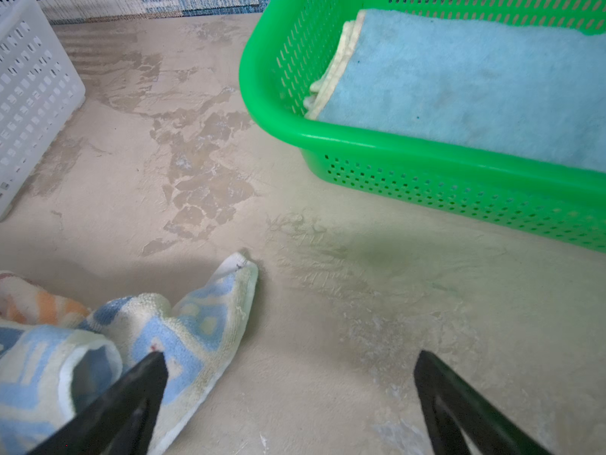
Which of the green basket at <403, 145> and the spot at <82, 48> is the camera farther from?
The spot at <82, 48> is farther.
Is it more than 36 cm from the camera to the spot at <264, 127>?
no
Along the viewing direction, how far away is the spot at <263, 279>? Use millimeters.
209 mm or so.
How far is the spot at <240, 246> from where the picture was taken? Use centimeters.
22.1 cm.
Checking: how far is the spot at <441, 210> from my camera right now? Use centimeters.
21.4 cm, roughly.
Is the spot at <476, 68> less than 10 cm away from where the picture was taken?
no
